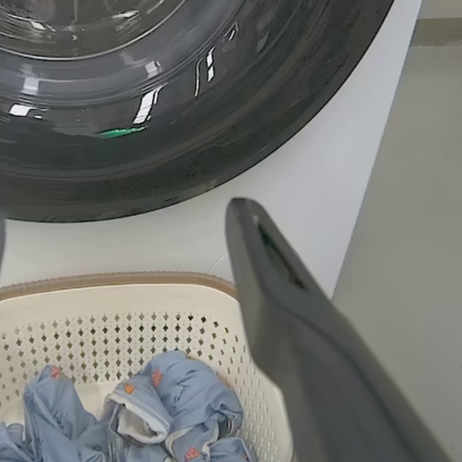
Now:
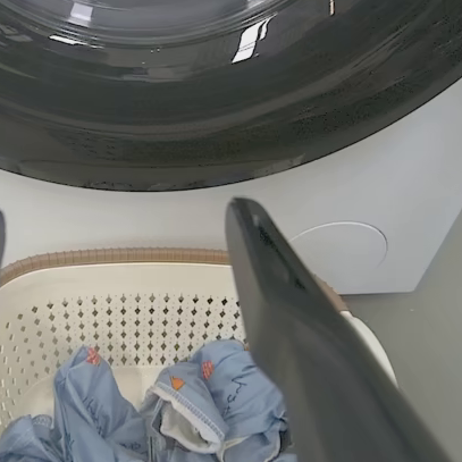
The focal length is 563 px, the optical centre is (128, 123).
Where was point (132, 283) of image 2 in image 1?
[87, 306]
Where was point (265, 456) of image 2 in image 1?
[204, 441]
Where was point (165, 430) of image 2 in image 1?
[121, 430]
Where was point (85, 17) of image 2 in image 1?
[34, 88]
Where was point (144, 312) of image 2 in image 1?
[99, 332]
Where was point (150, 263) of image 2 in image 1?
[101, 287]
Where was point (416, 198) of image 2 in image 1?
[317, 215]
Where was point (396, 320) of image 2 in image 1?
hidden
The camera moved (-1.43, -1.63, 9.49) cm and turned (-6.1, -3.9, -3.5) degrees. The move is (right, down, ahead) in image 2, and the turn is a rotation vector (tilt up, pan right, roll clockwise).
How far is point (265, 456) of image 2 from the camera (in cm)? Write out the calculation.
Same point in image 1: (204, 441)
Lens distortion: small
Corrected for the turn = (204, 441) rotated by (6.1, 3.9, 3.5) degrees = (221, 374)
Shift in y = 374 - 456 = -82 px
Pixels from centre = 374 - 123 = 251 px
Depth = (focal length * move down - pixels from centre * move ahead) / shift = (563 * (-1.63) - 251 * 9.49) / (-82) = (-917.69 - 2381.99) / (-82) = -3299.68 / (-82) = 40.2 cm
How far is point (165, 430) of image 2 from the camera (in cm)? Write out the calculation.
Same point in image 1: (121, 430)
Lens distortion: small
Corrected for the turn = (121, 430) rotated by (6.1, 3.9, 3.5) degrees = (143, 357)
Shift in y = 357 - 430 = -73 px
Pixels from centre = 357 - 123 = 234 px
Depth = (focal length * move down - pixels from centre * move ahead) / shift = (563 * (-1.63) - 234 * 9.49) / (-73) = (-917.69 - 2220.66) / (-73) = -3138.35 / (-73) = 43.0 cm
